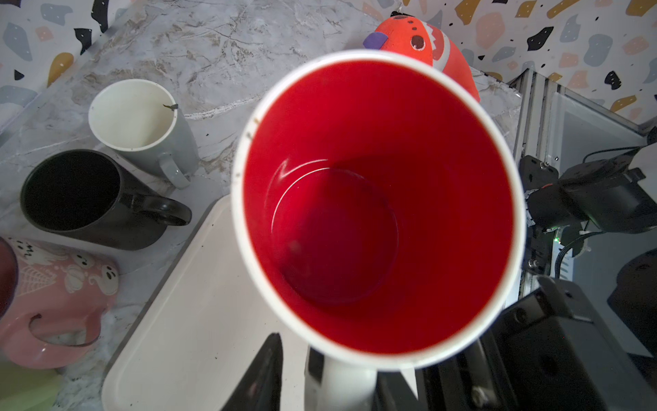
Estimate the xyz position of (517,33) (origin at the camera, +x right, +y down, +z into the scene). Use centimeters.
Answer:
(39.1, -34.6, 46.8)

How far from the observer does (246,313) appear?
295 mm

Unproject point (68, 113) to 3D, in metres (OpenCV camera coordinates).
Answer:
(-0.367, -0.138, 0.331)

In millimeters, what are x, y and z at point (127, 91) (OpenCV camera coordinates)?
(-214, -127, 251)

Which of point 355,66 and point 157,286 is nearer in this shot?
point 355,66

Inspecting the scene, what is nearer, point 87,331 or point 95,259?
point 87,331

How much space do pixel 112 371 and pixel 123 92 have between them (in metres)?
0.284

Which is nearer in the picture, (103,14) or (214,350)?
(214,350)

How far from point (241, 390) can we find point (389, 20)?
455 mm

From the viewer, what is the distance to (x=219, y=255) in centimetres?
30.9

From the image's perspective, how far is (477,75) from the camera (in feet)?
1.568

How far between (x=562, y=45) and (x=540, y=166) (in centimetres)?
24.3

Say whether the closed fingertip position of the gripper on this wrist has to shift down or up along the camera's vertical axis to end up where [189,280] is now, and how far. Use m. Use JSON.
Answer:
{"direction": "down", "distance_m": 0.026}

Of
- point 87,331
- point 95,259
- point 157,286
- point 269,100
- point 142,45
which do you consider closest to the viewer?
point 269,100

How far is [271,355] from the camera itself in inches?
3.11

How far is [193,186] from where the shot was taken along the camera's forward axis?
1.084 ft

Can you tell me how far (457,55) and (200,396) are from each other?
23.36 inches

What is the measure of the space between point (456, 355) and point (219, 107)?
0.412 m

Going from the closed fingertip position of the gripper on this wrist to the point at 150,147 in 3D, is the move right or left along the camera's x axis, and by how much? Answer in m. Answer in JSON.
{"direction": "left", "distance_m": 0.175}

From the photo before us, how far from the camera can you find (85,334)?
246mm

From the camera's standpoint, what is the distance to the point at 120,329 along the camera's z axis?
10.80 inches

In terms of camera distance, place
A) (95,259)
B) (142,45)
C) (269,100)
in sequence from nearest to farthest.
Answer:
(269,100) < (95,259) < (142,45)

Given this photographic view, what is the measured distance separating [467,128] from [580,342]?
0.267 feet

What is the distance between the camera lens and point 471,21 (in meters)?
0.478

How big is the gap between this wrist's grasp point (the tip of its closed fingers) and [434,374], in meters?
0.064

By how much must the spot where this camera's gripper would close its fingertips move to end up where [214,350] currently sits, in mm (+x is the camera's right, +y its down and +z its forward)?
(-133, 102, 186)

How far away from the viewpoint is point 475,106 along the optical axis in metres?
0.068
